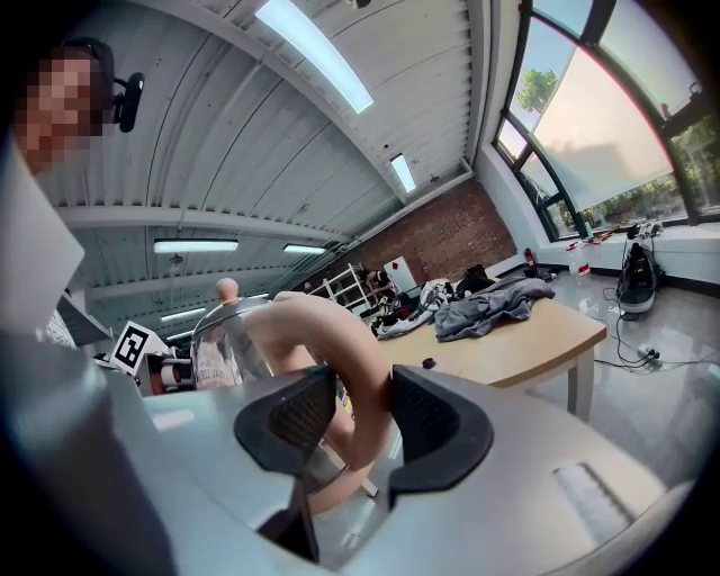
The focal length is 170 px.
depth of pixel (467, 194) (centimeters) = 341
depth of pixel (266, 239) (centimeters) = 304
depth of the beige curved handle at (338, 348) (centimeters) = 9
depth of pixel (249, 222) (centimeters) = 224
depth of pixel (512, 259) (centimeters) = 307
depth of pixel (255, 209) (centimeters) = 221
